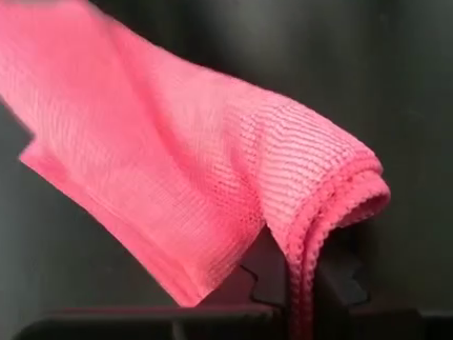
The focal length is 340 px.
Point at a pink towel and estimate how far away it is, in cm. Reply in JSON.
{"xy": [194, 159], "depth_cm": 12.8}
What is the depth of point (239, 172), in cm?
11.7
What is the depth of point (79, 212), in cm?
14.5
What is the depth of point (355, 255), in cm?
10.8
